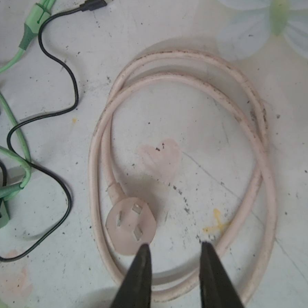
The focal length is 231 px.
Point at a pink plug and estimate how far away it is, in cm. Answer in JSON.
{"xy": [131, 224], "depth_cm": 16.1}
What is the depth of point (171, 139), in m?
0.185
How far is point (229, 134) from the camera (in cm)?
17.4
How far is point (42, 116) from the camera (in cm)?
21.6
